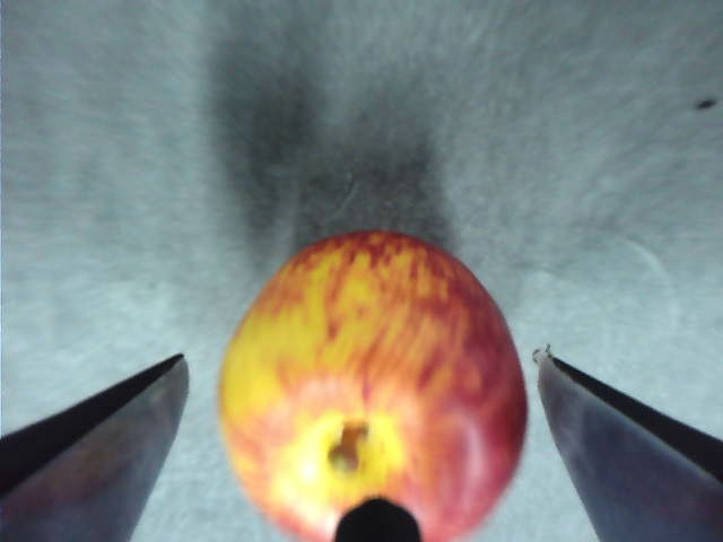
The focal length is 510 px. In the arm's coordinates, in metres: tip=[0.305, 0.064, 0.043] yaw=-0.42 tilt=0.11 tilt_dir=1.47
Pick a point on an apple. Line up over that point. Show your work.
Apple: at (373, 378)
Where the gripper would land: (370, 367)
Gap right in the picture ~ 0.002 m
Gap up in the picture ~ 0.016 m (as if seen from straight overhead; perspective puts the point's pixel below the landing spot)
Picture right, in the arm's axes = (cos(yaw), sin(yaw)) = (cos(-0.42), sin(-0.42)) = (0.913, -0.408)
Picture up, in the arm's axes = (-sin(yaw), cos(yaw)) = (0.408, 0.913)
Move = gap right * picture right + gap up * picture up = 0.002 * (0.913, -0.408) + 0.016 * (0.408, 0.913) = (0.008, 0.014) m
Goal = tip + move = (0.305, 0.064) + (0.008, 0.014) = (0.313, 0.078) m
Distance to move = sqrt(0.008**2 + 0.014**2) = 0.016 m
Lined up before moving (within 0.02 m)? 0.016 < 0.02, so yes
